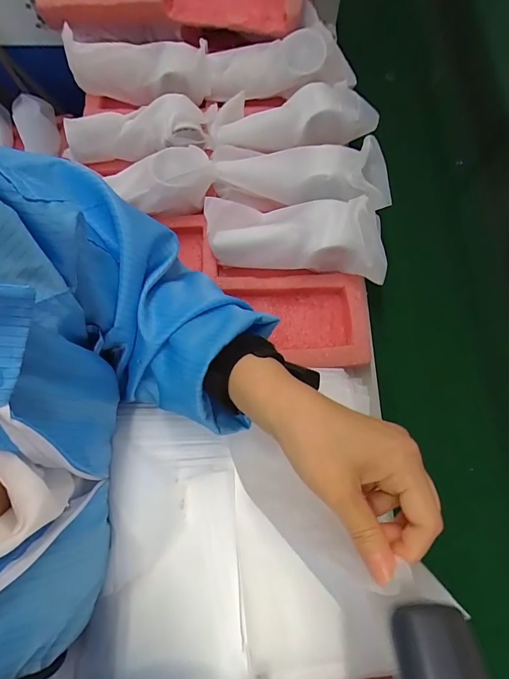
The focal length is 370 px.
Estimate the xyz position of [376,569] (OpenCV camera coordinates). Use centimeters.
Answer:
(7.3, 13.7, 22.2)

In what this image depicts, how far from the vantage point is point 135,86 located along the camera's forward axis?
43.3 centimetres

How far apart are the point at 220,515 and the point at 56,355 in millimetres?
194

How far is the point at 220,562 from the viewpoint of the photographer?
0.310 meters

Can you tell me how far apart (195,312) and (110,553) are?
21.4 cm

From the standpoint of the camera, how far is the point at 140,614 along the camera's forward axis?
0.991ft

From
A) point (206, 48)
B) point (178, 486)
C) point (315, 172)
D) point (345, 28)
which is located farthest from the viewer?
point (345, 28)

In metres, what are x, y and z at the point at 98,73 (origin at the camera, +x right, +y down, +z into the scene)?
(-0.176, -0.301, 0.422)

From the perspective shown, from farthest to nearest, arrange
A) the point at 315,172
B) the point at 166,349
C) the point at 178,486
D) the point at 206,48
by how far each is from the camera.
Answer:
the point at 206,48
the point at 315,172
the point at 178,486
the point at 166,349

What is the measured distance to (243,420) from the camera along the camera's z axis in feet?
1.124

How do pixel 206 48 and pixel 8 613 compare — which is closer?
pixel 8 613

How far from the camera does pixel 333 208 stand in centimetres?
37.4

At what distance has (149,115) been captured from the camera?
402 millimetres

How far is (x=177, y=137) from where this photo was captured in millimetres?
415

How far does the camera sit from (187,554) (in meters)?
0.311

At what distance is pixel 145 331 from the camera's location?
296 millimetres

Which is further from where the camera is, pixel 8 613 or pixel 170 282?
pixel 170 282

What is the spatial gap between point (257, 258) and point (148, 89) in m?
0.241

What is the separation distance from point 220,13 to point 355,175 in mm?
240

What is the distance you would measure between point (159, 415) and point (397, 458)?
0.231 metres

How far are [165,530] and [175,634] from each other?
0.076 meters

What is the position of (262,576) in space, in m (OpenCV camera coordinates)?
(0.007, 0.195, 0.305)

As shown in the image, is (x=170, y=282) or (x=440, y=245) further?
(x=440, y=245)
